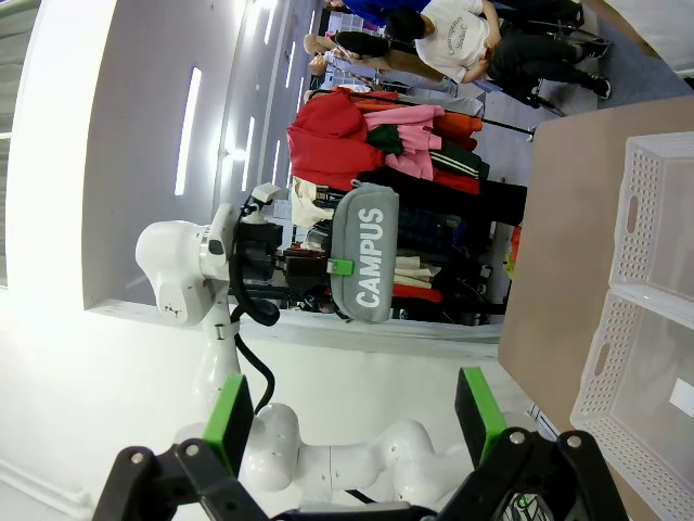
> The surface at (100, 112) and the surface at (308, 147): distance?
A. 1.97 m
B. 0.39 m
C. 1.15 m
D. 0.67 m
C. 1.15 m
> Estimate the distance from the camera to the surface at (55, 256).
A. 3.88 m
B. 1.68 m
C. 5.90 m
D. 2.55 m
B. 1.68 m
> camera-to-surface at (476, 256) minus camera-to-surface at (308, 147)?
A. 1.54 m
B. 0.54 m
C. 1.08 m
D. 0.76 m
A. 1.54 m
